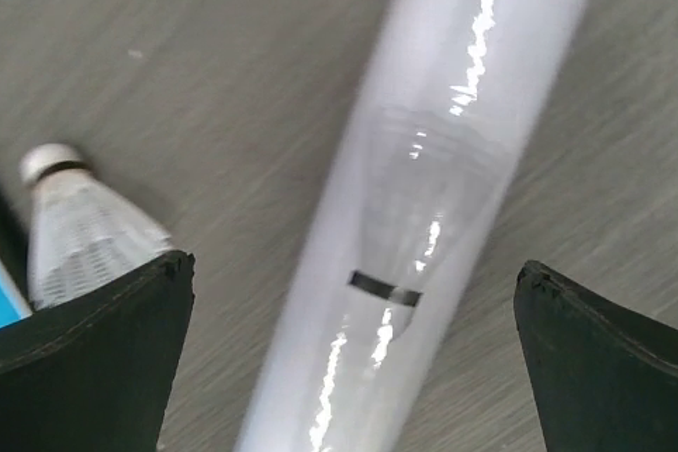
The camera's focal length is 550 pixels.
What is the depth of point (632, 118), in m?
0.222
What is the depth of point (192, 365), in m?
0.292
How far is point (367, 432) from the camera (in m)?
0.209
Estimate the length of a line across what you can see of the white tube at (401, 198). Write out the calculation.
Actual size ≈ 6.2 cm
Opposite edges: (332, 169), (487, 235)
Apparent size = √((487 - 332)² + (235 - 169)²) = 168 px
